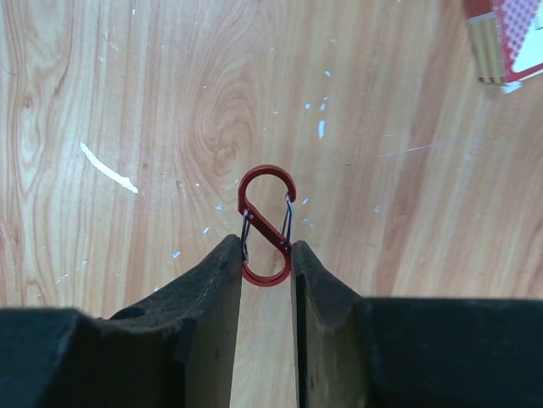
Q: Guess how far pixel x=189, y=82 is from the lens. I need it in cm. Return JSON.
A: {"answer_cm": 17.0}
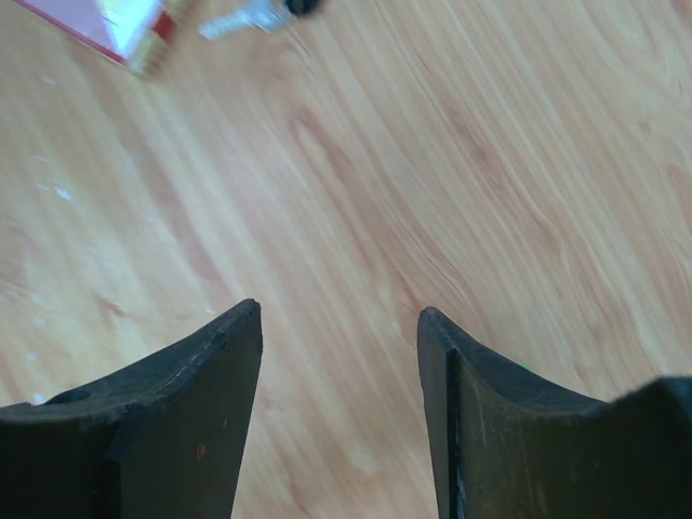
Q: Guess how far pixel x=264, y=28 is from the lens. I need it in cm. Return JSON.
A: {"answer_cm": 27.6}
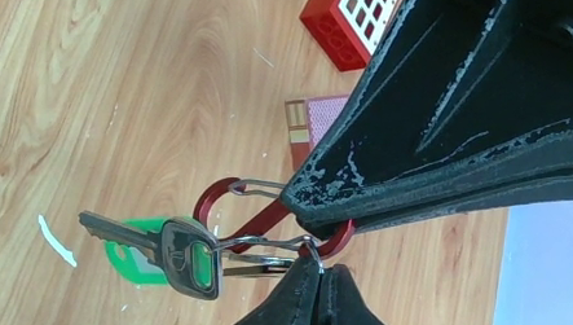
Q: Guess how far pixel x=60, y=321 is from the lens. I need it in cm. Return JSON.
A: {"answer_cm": 30.3}
